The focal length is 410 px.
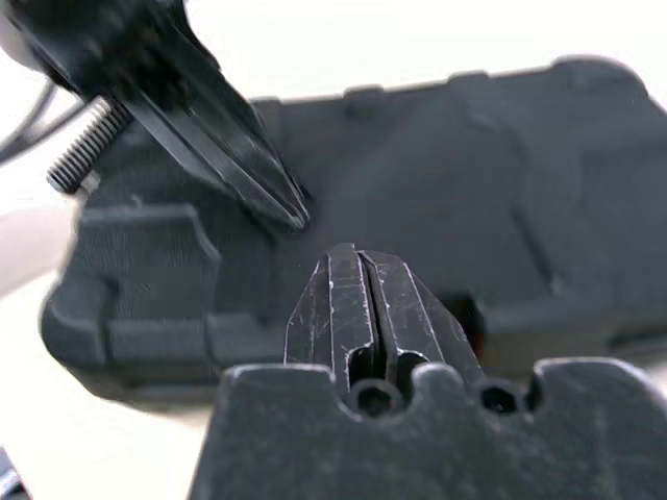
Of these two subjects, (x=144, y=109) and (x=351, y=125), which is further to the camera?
(x=351, y=125)

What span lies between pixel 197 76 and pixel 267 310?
0.259 feet

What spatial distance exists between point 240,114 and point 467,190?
0.295 ft

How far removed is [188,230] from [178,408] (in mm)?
74

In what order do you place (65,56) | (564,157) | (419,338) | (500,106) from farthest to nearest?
(500,106), (564,157), (65,56), (419,338)

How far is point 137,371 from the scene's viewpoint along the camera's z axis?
135 mm

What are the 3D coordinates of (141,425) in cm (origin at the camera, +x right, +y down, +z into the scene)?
(-7.3, 6.9, 16.1)

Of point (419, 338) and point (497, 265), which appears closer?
point (419, 338)

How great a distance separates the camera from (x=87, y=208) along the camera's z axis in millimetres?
164

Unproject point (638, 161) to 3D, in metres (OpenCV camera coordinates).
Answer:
(0.116, -0.033, 0.153)

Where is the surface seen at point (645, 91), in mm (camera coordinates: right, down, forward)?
(138, -69, 178)

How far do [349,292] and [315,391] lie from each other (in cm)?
2.6

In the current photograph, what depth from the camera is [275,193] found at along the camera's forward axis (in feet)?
0.48

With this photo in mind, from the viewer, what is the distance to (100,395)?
153 millimetres

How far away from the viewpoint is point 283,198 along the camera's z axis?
0.15 m

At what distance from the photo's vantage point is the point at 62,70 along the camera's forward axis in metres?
0.11

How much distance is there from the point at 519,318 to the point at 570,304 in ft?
0.07

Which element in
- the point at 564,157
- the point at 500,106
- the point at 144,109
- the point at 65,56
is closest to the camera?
the point at 65,56

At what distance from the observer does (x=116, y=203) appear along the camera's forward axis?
16.2 centimetres

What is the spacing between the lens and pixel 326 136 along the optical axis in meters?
0.19

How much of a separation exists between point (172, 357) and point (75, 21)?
9.7cm

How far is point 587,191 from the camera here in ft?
0.48

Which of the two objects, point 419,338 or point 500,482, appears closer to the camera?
point 500,482
